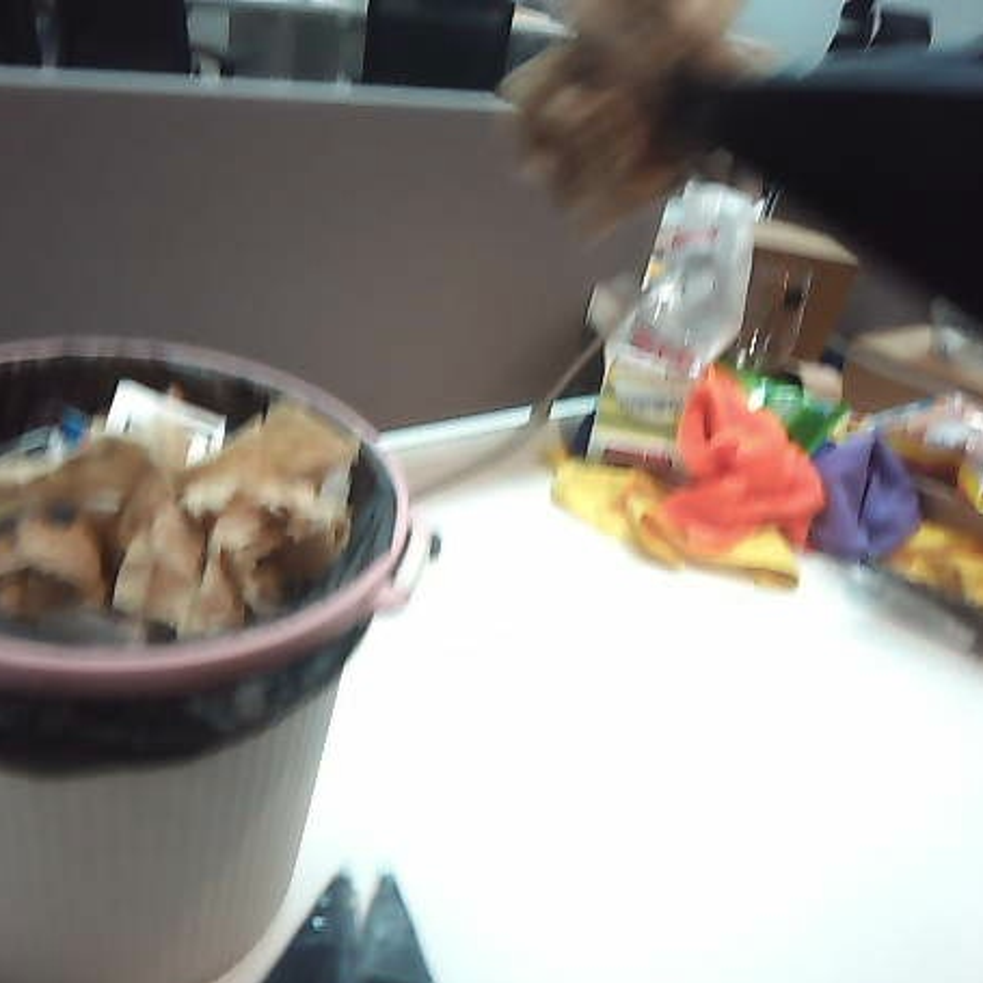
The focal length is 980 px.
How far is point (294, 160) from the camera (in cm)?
77.1
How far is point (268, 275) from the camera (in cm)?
81.1
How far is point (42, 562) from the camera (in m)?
0.378
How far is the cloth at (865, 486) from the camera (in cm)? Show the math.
True span ≈ 13.2 cm
Edge pixels: (865, 433), (865, 558)
Span in the image = 558 − 433 = 125 px
Distance = focal length × true span ÷ span in the image = 980 × 13.2 ÷ 125 = 103.5 cm
